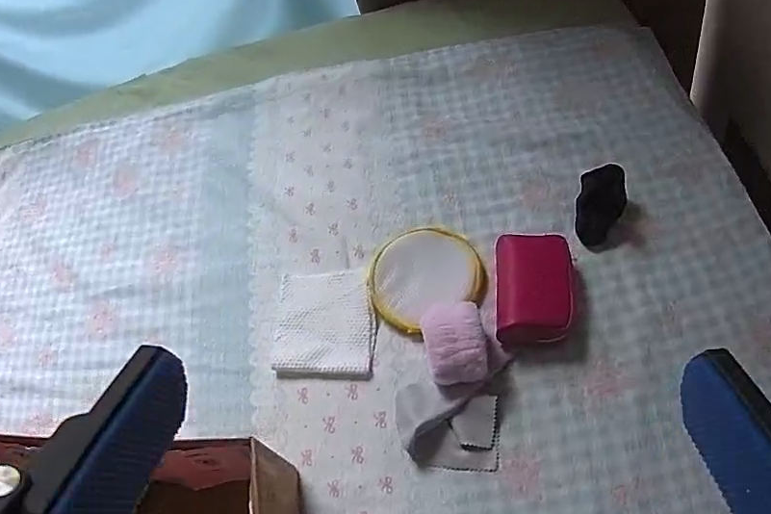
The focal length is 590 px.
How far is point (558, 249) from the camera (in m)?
0.532
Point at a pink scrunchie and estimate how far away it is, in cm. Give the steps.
Position in the image: (455, 344)
Opposite edges: (453, 303), (472, 385)
Size in pixels = √((472 - 453)² + (385 - 303)²) = 84 px
Actual size ≈ 7.2 cm
Distance = focal length · actual size / size in pixels = 590 · 7.2 / 84 = 50.6 cm
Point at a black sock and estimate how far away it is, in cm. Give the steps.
Position in the image: (600, 203)
Opposite edges: (601, 166), (601, 246)
Size in pixels = 246 - 166 = 80 px
Actual size ≈ 8.0 cm
Distance = focal length · actual size / size in pixels = 590 · 8.0 / 80 = 59.0 cm
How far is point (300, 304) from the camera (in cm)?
58.3
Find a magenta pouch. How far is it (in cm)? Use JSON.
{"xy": [531, 290], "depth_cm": 50.9}
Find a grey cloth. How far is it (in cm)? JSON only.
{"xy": [452, 425], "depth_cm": 47.4}
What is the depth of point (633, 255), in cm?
55.3
